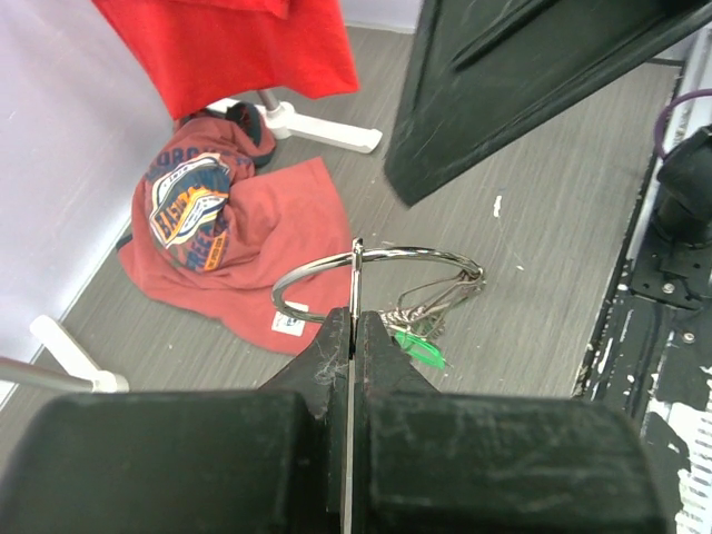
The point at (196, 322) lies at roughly 24.1 inches from the camera.
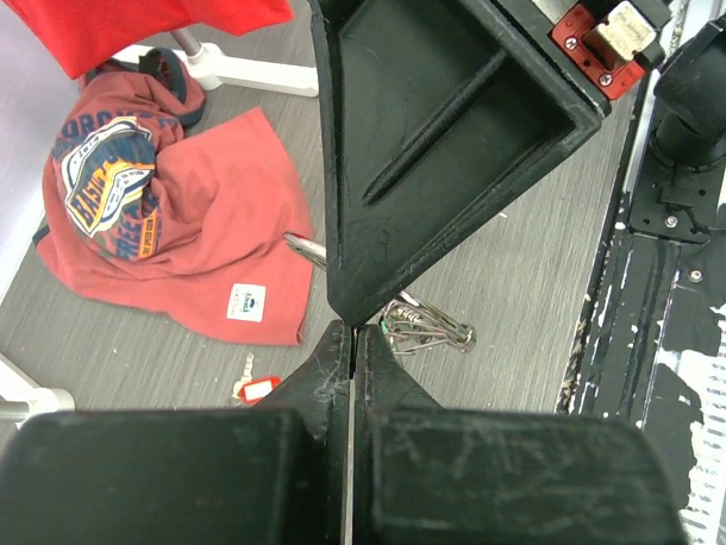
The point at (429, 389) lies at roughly 18.1 inches from the camera.
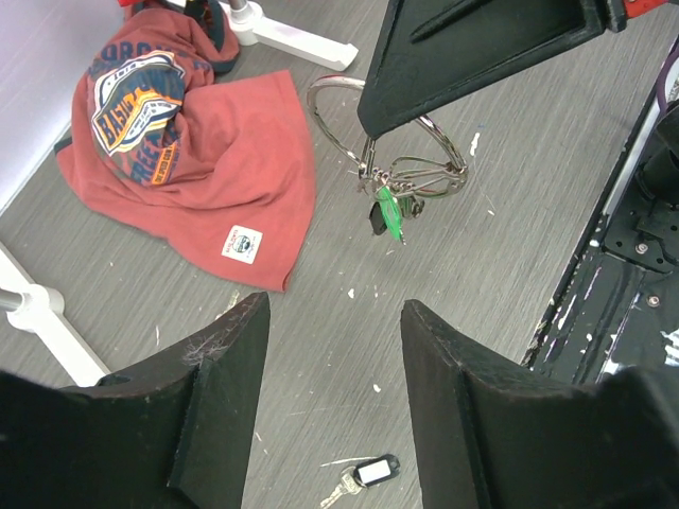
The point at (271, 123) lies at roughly 20.3 inches from the camera.
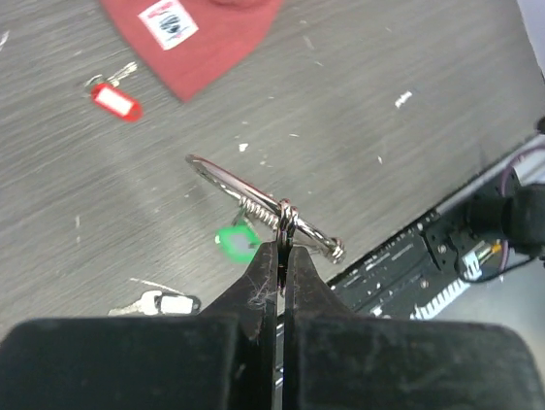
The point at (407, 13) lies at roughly 19.9 inches from the camera.
